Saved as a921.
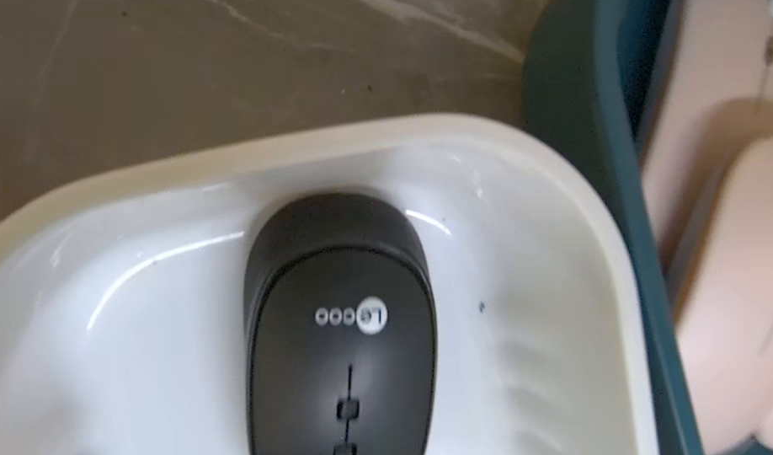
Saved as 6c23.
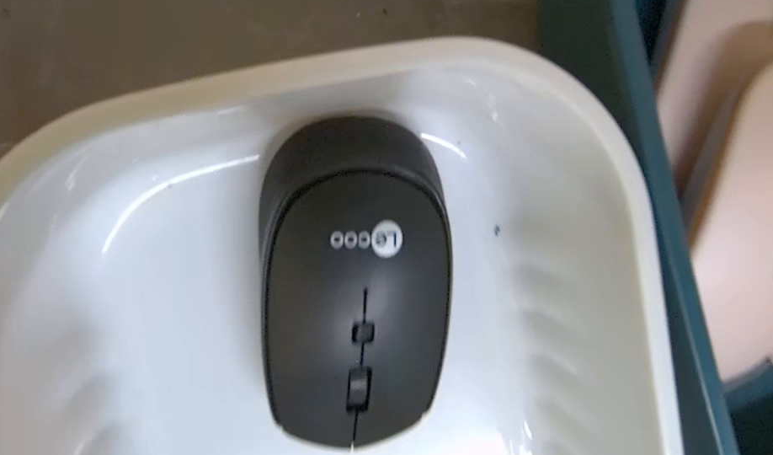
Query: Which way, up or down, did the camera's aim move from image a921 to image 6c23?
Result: Down.
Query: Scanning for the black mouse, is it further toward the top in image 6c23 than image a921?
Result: Yes.
